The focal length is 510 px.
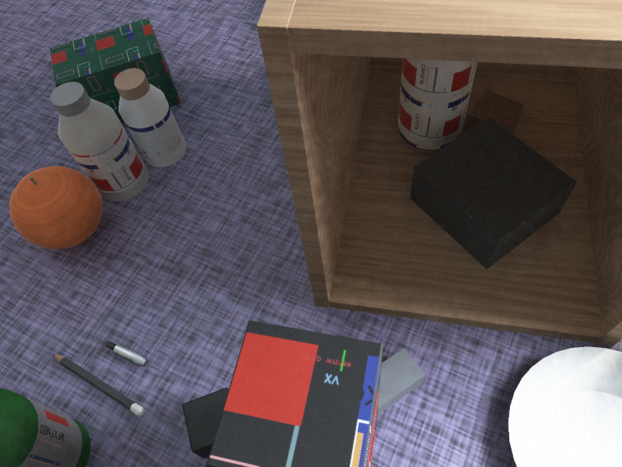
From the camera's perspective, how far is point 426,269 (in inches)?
17.94

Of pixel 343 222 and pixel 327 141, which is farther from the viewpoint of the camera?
pixel 343 222

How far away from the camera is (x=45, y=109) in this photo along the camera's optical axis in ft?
2.07

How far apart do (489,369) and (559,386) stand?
5.2 cm

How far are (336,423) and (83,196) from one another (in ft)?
1.19

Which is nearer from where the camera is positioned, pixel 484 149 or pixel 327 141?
pixel 327 141

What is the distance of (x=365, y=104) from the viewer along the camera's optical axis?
0.57 metres

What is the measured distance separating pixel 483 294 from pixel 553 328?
5.9 cm

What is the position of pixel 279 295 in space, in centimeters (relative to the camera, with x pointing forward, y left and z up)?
(47.0, 2.9, -5.7)

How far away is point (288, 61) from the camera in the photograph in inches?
8.98

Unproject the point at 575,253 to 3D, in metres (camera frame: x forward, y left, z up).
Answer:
(0.451, -0.233, -0.017)

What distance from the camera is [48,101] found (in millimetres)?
639

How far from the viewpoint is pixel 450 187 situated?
0.44 meters

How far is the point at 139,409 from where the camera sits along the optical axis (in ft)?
1.38

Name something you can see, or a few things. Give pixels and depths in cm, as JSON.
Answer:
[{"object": "pencil", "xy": [100, 385], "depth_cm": 43.4}, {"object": "plug", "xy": [127, 354], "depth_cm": 44.3}, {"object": "bottle", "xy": [149, 119], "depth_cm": 50.6}]

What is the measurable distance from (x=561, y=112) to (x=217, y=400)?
44.4cm

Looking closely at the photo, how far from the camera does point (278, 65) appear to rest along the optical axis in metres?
0.23
